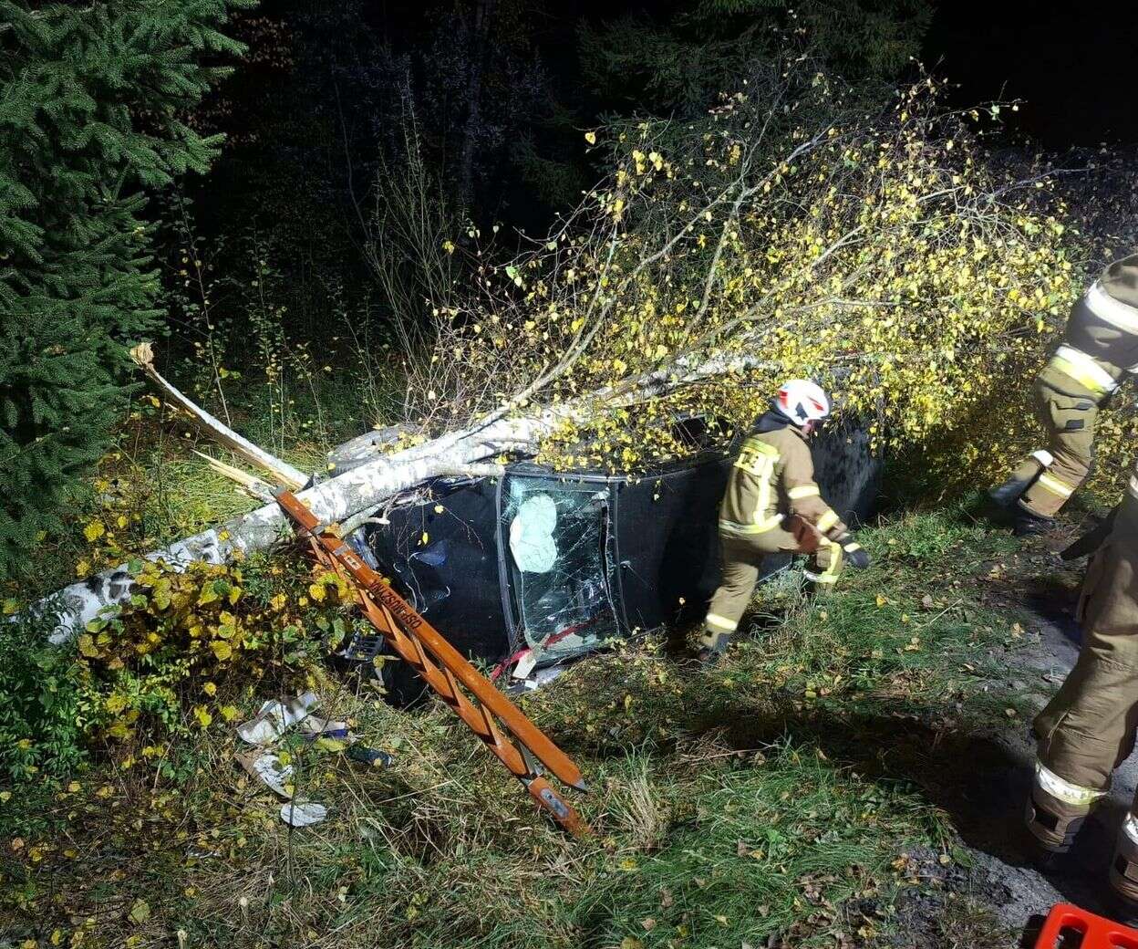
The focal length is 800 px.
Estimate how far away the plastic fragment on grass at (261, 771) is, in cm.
391.6
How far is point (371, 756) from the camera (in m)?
4.06
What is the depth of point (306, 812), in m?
3.72
